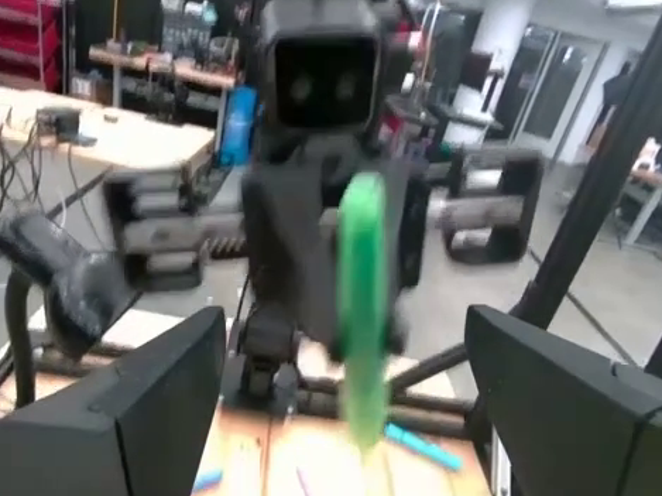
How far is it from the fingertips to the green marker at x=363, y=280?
around 0.6 inches
